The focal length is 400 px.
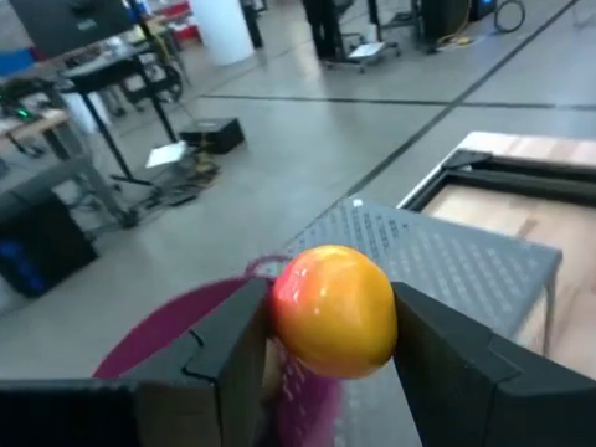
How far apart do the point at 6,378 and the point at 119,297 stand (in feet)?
2.090

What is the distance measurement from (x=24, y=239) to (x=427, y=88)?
10.319 feet

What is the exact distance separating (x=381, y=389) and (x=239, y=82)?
5329mm

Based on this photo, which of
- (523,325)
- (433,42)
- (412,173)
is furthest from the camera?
(433,42)

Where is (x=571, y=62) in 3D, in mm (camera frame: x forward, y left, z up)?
(3014, -2043, 1201)

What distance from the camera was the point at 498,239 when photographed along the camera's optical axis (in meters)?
0.333

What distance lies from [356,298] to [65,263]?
2.888m

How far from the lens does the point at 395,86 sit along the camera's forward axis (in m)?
3.643

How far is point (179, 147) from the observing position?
3.520 m

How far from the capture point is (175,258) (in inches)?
93.61

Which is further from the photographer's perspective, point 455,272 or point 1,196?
point 1,196

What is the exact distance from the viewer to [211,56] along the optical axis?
574.2 cm

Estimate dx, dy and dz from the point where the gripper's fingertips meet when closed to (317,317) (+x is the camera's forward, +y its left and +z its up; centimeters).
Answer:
(-2.4, 0.4, 0.0)

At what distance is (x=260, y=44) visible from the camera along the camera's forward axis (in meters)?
6.001

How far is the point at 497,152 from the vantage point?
0.688m

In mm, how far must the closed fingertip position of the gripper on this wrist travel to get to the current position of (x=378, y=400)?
169

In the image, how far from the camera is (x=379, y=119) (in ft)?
10.283

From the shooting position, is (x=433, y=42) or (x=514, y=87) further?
(x=433, y=42)

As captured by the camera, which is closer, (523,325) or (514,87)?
(523,325)

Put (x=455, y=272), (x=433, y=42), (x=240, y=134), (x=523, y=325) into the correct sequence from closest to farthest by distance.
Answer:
(x=523, y=325), (x=455, y=272), (x=240, y=134), (x=433, y=42)

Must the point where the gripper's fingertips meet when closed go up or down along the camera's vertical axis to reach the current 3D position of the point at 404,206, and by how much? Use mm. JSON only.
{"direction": "up", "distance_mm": 46}

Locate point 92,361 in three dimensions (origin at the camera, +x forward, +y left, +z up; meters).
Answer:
(1.866, 0.973, -0.655)

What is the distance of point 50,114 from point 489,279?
3140 millimetres

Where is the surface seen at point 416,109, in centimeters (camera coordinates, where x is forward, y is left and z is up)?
(308.8, -90.5, 86.8)

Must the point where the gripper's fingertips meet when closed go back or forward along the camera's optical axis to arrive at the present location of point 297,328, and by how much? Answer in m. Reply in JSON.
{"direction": "back", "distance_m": 0.022}

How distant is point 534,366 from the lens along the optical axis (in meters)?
0.062

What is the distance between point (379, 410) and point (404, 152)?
8.250ft
